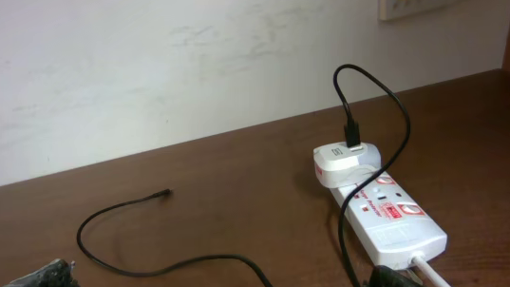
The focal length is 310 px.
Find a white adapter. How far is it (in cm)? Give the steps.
Position in the image: (346, 165)
Endpoints: (315, 170), (379, 155)
Apparent size = √((379 − 315)² + (170 − 155)²) = 66 px
Real size ≈ 7.1 cm
Distance = focal length × real size ÷ apparent size = 310 × 7.1 ÷ 66 = 33.3 cm
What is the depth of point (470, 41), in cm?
56.9
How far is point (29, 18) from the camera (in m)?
0.51
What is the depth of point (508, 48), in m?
0.57
